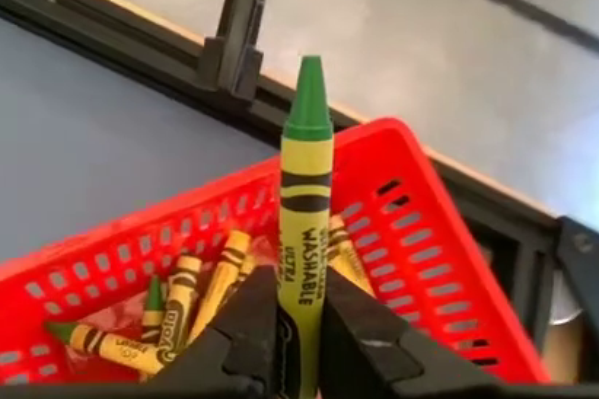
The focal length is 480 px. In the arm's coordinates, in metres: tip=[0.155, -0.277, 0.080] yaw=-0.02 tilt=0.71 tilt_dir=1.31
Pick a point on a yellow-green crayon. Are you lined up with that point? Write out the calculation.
Yellow-green crayon: pixel (306, 144)
Going straight down, the gripper lands at: (232, 327)
Gap right in the picture ~ -0.007 m, ignoring height (the point only appears right of the landing spot because of the viewpoint)
Gap up in the picture ~ 0.020 m
Picture right, in the arm's axes = (cos(yaw), sin(yaw)) = (cos(-0.02), sin(-0.02)) = (1.000, -0.020)
Picture up, in the arm's axes = (-sin(yaw), cos(yaw)) = (0.020, 1.000)
Move = gap right * picture right + gap up * picture up = -0.007 * (1.000, -0.020) + 0.020 * (0.020, 1.000) = (-0.007, 0.020) m
Target = tip + move = (0.155, -0.277) + (-0.007, 0.020) = (0.148, -0.257) m
Distance to move = sqrt((-0.007)**2 + 0.020**2) = 0.021 m
Lined up (within 0.02 m)? 0.021 >= 0.02, so no
